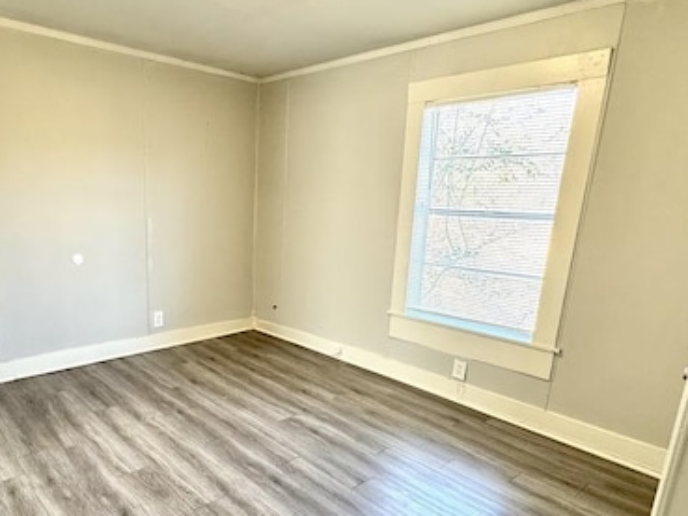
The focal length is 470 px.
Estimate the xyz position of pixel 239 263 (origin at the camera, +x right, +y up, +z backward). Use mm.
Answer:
(-1098, -75, -4740)

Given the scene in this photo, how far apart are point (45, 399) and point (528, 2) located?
12.4 feet

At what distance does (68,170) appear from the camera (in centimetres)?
334

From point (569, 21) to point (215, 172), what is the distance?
2.77m

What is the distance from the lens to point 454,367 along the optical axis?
139 inches

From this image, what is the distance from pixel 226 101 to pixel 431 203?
7.04ft

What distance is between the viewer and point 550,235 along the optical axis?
3.14 m

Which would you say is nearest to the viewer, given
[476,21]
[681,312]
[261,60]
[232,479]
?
[232,479]

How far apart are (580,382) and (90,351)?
349 cm

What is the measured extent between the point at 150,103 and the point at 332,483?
10.6 ft

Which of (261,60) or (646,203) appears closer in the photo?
(646,203)

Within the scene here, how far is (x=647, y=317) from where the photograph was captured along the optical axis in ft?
9.43

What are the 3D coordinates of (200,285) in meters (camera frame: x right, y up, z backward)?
(-1.41, -0.28, -4.40)

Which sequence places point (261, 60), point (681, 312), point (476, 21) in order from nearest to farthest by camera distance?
point (681, 312)
point (476, 21)
point (261, 60)

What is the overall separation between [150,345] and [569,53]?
3602mm

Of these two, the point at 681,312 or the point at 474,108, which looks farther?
the point at 474,108

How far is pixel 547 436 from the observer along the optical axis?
3119 mm

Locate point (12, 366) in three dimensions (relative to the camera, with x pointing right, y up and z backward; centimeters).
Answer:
(-248, -80, -305)

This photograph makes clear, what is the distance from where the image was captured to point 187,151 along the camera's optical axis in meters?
4.16

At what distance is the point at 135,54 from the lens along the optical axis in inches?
145

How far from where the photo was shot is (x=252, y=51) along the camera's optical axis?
12.4 feet

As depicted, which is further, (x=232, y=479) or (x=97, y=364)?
(x=97, y=364)

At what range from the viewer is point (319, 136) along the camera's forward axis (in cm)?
427
